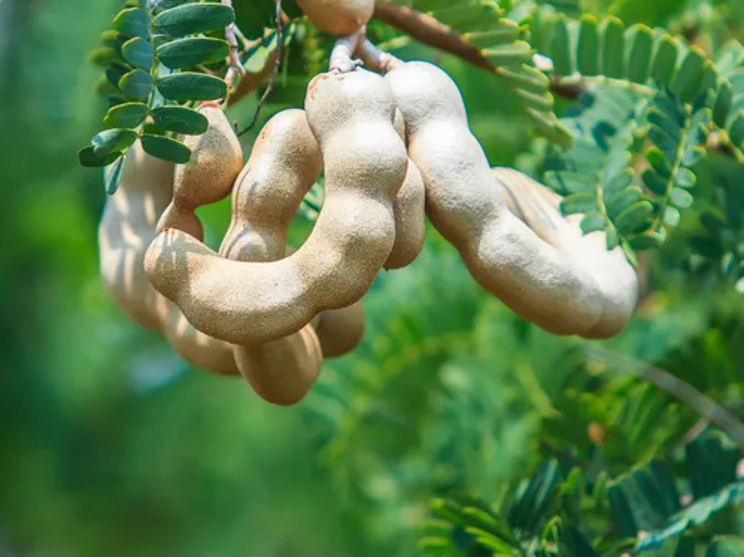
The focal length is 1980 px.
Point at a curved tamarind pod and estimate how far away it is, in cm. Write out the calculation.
Position in the image: (267, 240)
Endpoints: (276, 115), (276, 404)
Span in the image = 404 - 115 = 289 px
Real span ≈ 7.3 cm
Depth = focal length × real span / span in the image = 1980 × 7.3 / 289 = 50.0 cm
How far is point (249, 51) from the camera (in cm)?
56.9
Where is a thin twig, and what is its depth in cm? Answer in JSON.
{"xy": [276, 39], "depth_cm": 55.5}
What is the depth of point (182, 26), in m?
0.49
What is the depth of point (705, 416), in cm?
67.6
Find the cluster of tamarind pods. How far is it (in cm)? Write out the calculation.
Position in the image: (358, 222)
Endpoints: (103, 213), (604, 236)
Span in the image = √((604 - 103)² + (236 - 213)²) = 502 px
Real span ≈ 12.8 cm
Depth = focal length × real span / span in the image = 1980 × 12.8 / 502 = 50.5 cm
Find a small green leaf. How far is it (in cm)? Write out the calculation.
Position in the image: (194, 18)
Endpoints: (154, 24), (233, 14)
Span in the image = √((233 - 154)² + (24 - 14)²) = 80 px
Real span ≈ 2.0 cm
Depth = focal length × real span / span in the image = 1980 × 2.0 / 80 = 49.5 cm
